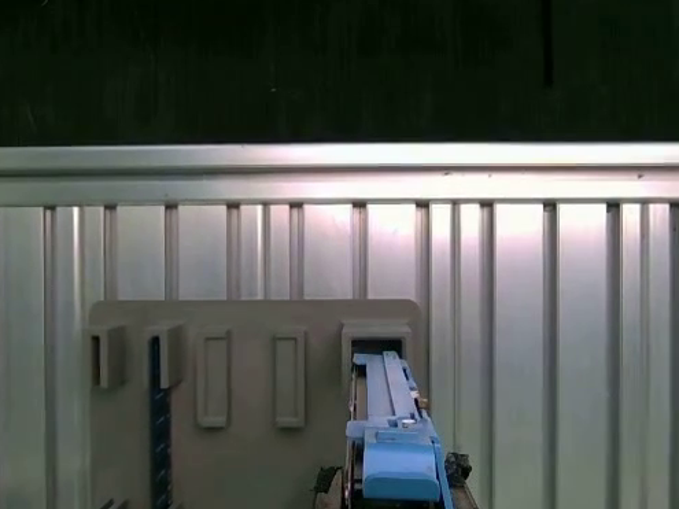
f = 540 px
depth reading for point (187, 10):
1184 mm.
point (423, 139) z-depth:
1155 mm.
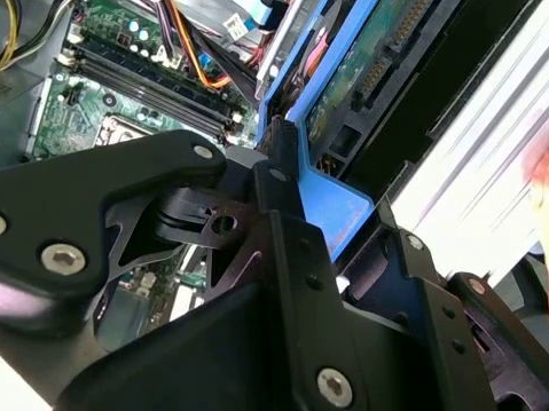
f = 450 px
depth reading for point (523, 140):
436 mm.
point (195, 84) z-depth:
387 mm.
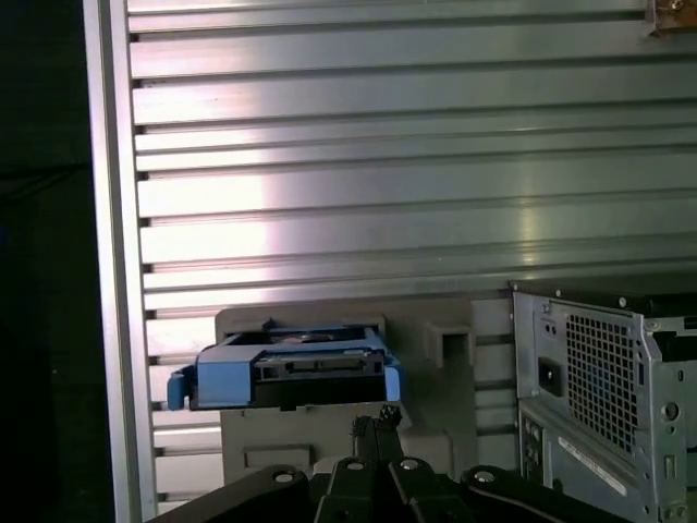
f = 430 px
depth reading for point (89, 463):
1184 mm.
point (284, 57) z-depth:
368 mm.
